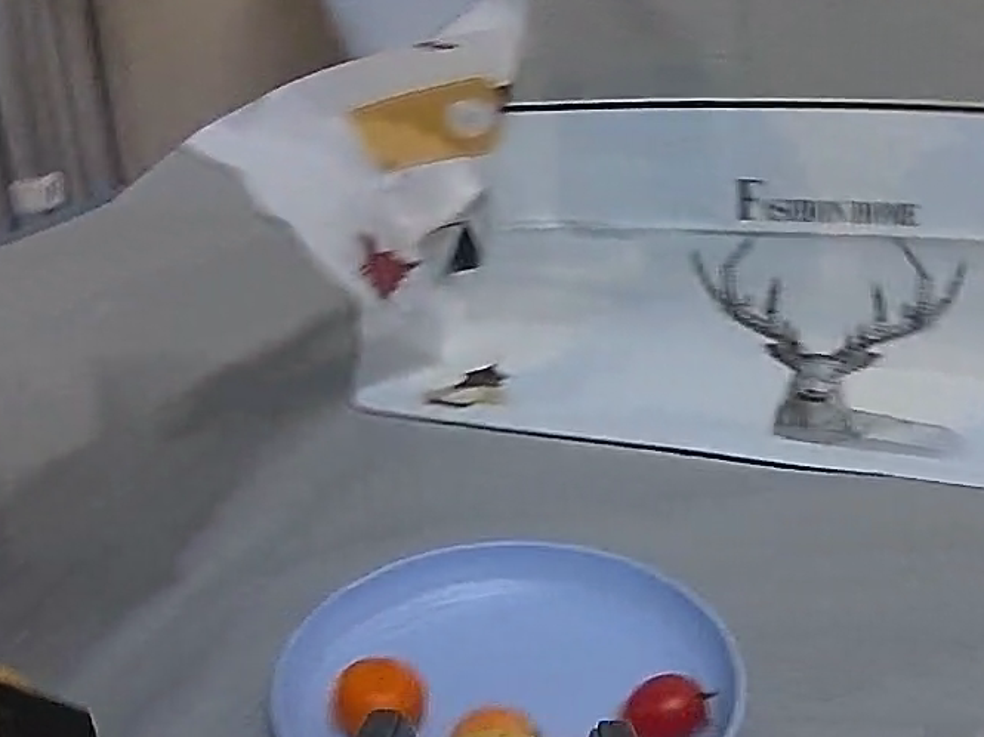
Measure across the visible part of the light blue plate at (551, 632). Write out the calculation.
Physical size ≈ 19.7 cm
Edge pixels: (276, 659), (742, 668)
Apparent size = √((742 − 276)² + (668 − 659)²) = 466 px
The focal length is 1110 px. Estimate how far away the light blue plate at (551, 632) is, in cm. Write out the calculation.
Distance from the camera = focal length × physical size ÷ apparent size = 1110 × 19.7 ÷ 466 = 46.9 cm
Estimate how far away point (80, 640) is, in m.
0.492
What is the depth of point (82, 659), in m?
0.493
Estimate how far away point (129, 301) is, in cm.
54.5
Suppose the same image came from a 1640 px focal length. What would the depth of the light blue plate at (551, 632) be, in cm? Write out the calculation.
Distance from the camera = focal length × physical size ÷ apparent size = 1640 × 19.7 ÷ 466 = 69.3 cm
